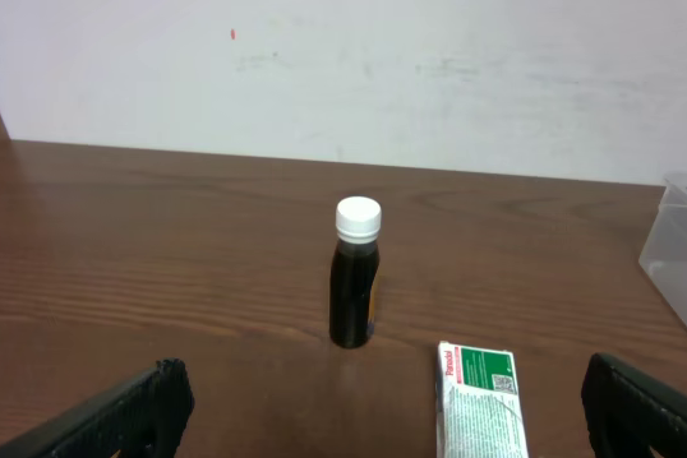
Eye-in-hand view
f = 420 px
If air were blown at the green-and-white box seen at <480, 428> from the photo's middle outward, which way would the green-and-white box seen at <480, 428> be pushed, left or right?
right
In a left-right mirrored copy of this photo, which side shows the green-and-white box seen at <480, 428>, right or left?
left
